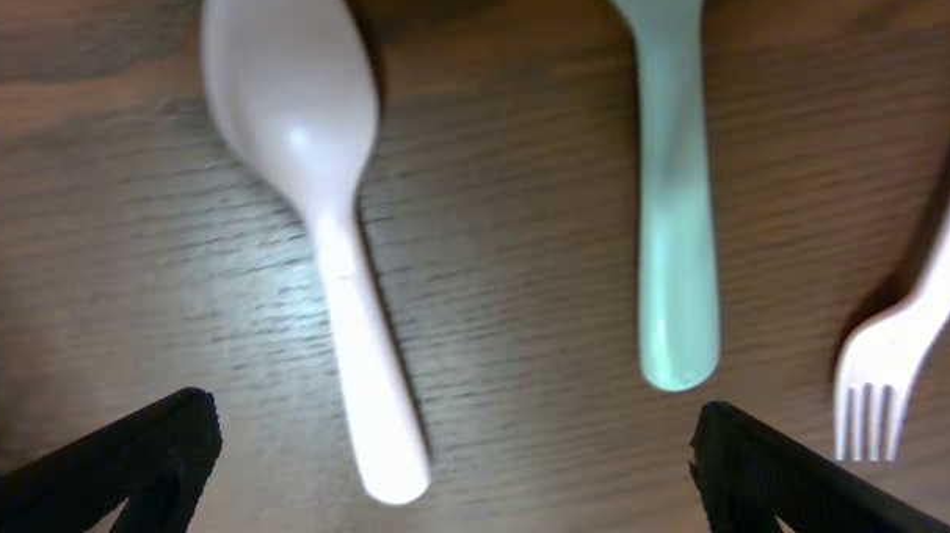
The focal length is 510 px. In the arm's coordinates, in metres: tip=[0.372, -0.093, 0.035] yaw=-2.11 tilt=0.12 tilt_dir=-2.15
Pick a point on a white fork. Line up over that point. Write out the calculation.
White fork: at (889, 344)
Where the gripper would land: (431, 305)
Gap right in the picture ≈ 0.140 m
Gap up in the picture ≈ -0.019 m
Picture right, in the arm's axes = (cos(yaw), sin(yaw)) = (cos(-2.11), sin(-2.11)) = (-0.513, -0.858)
Picture up, in the arm's axes = (-sin(yaw), cos(yaw)) = (0.858, -0.513)
Move = gap right × picture right + gap up × picture up = 0.140 × (-0.513, -0.858) + (-0.019) × (0.858, -0.513) = (-0.088, -0.110) m
New position = tip + move = (0.372, -0.093) + (-0.088, -0.110) = (0.284, -0.203) m
Distance to move = √((-0.088)² + (-0.110)²) = 0.141 m
Already lined up (within 0.02 m)? 0.141 ≥ 0.02, so no
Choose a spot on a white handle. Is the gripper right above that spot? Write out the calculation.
White handle: at (387, 444)
Where the gripper would land: (431, 305)
Gap right in the picture ≈ -0.013 m
Gap up in the picture ≈ -0.050 m
Picture right, in the arm's axes = (cos(yaw), sin(yaw)) = (cos(-2.11), sin(-2.11)) = (-0.513, -0.858)
Picture up, in the arm's axes = (-sin(yaw), cos(yaw)) = (0.858, -0.513)
Move = gap right × picture right + gap up × picture up = -0.013 × (-0.513, -0.858) + (-0.050) × (0.858, -0.513) = (-0.036, 0.037) m
New position = tip + move = (0.372, -0.093) + (-0.036, 0.037) = (0.336, -0.056) m
Distance to move = √((-0.036)² + 0.037²) = 0.052 m
Lined up (within 0.02 m)? 0.052 ≥ 0.02, so no
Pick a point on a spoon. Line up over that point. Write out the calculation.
Spoon: at (290, 88)
Where the gripper would land: (431, 305)
Gap right in the picture ≈ -0.029 m
Gap up in the picture ≈ 0.057 m
Picture right, in the arm's axes = (cos(yaw), sin(yaw)) = (cos(-2.11), sin(-2.11)) = (-0.513, -0.858)
Picture up, in the arm's axes = (-sin(yaw), cos(yaw)) = (0.858, -0.513)
Move = gap right × picture right + gap up × picture up = -0.029 × (-0.513, -0.858) + 0.057 × (0.858, -0.513) = (0.064, -0.004) m
New position = tip + move = (0.372, -0.093) + (0.064, -0.004) = (0.436, -0.097) m
Distance to move = √(0.064² + (-0.004)²) = 0.064 m
Already lined up (within 0.02 m)? 0.064 ≥ 0.02, so no
